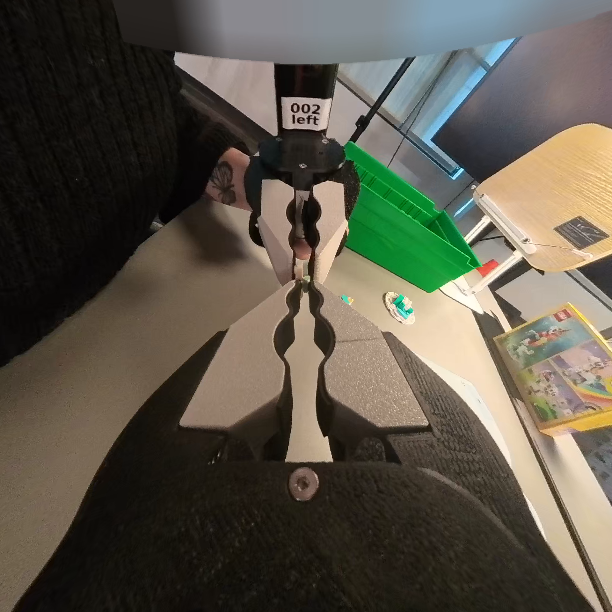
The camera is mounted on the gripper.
The photo places the point at (548, 189) at a depth of 53 cm.
The direct distance between the point at (118, 176) and the point at (55, 158) works out to 4 cm.
Comparing the point at (55, 158) and the point at (201, 76), the smaller distance from the camera belongs to the point at (55, 158).
